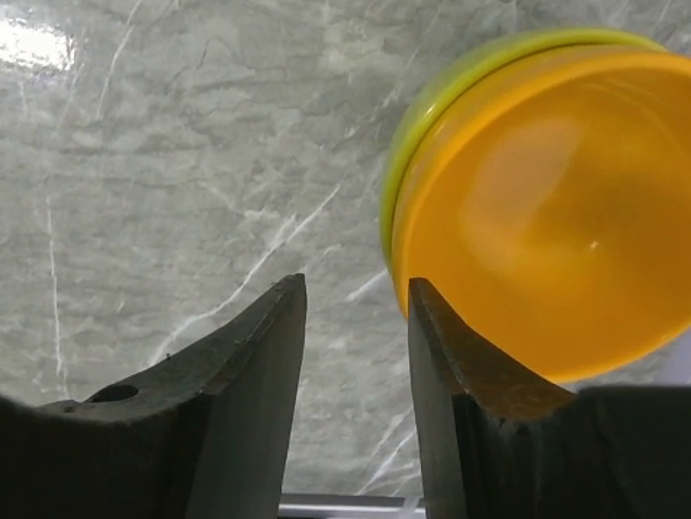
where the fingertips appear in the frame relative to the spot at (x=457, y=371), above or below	Above.
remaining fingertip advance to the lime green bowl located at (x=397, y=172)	3.6 cm.
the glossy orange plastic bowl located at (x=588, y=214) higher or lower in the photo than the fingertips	Higher.
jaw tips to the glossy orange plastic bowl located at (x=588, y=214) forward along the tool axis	5.5 cm.
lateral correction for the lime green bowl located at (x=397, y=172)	Right.
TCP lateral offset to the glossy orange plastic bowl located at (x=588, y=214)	8.4 cm to the right.
